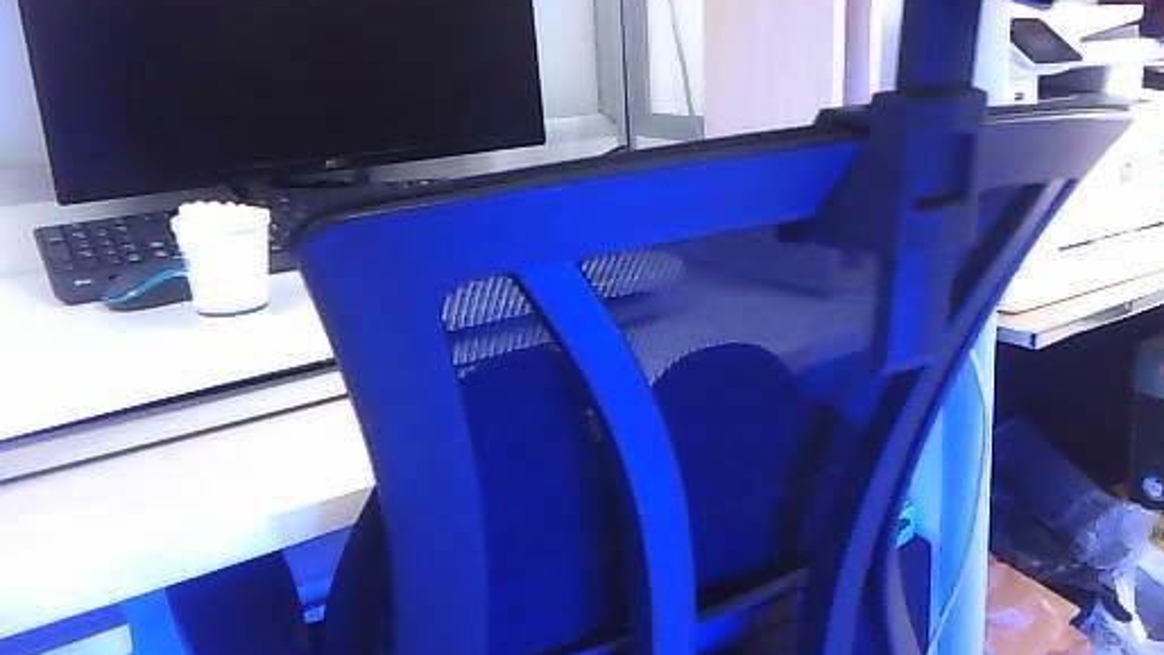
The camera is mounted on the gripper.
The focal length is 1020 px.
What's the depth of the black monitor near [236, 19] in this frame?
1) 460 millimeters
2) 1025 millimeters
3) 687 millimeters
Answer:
2)
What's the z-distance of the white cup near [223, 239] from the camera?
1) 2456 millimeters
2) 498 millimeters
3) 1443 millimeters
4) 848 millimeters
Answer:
4)
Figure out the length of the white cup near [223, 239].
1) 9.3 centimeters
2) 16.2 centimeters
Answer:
1)
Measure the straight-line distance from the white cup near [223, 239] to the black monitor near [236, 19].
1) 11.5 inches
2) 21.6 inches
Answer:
1)
